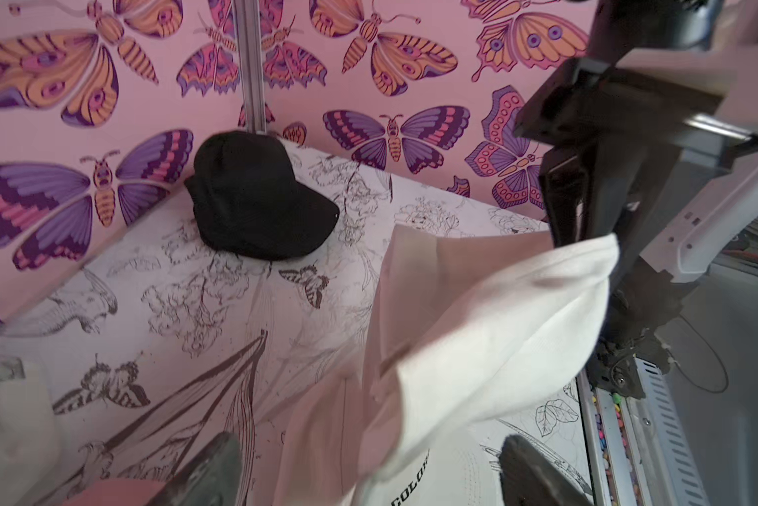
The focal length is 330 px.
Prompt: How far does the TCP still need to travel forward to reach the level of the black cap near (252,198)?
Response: 41.1 centimeters

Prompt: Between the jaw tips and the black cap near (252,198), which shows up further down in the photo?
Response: the jaw tips

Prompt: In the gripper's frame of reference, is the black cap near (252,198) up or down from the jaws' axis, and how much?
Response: down: 5.3 centimeters

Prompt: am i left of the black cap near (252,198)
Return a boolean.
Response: false

